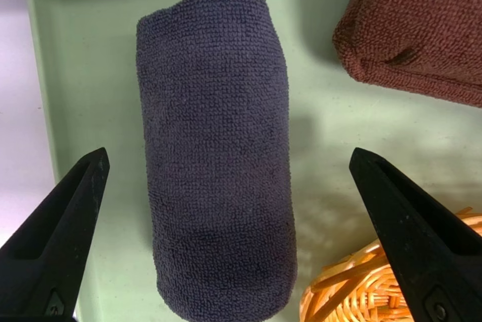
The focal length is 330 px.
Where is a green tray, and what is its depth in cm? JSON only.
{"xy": [453, 144], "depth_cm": 14.8}
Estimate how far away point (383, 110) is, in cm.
14.6
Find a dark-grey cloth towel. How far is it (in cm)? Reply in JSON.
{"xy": [211, 65], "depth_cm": 10.2}
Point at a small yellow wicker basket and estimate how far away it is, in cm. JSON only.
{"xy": [354, 310], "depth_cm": 14.8}
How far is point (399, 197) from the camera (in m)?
0.092
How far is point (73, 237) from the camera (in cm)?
8.8
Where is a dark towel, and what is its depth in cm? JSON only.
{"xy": [430, 40], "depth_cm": 9.7}
